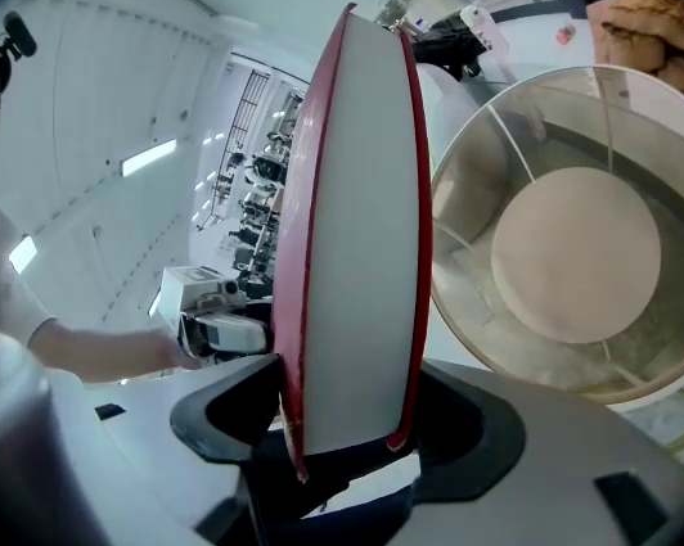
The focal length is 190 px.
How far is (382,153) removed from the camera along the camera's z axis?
6.8 cm

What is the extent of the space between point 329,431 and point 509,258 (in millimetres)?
601

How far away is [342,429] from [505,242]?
0.620 m

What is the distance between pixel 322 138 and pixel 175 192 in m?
4.788

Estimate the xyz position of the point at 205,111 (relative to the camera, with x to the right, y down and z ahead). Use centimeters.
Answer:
(-259.2, -301.6, 253.6)

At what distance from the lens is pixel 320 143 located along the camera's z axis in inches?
2.46

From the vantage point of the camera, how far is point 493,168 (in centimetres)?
42.2

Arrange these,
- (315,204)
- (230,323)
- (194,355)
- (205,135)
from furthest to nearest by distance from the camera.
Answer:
(205,135) > (194,355) > (230,323) > (315,204)

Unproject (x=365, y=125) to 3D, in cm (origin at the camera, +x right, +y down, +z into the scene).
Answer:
(0.9, -5.9, 6.6)

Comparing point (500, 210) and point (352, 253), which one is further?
point (500, 210)

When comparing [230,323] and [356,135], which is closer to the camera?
[356,135]

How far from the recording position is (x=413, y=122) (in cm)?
7.1

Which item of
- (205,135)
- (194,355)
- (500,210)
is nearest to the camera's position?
(194,355)

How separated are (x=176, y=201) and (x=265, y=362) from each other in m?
4.930

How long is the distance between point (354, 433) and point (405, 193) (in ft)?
0.326

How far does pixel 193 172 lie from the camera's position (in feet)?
10.922

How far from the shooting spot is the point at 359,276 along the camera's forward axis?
0.218 feet

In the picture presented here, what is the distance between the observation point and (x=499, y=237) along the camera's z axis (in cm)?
46.9

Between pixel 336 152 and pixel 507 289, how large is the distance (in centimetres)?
58.5

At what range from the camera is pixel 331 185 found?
63 mm

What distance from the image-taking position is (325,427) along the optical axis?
0.214ft

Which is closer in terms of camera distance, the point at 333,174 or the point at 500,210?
the point at 333,174

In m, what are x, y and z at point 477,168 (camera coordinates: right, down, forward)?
(0.372, -0.282, 0.427)
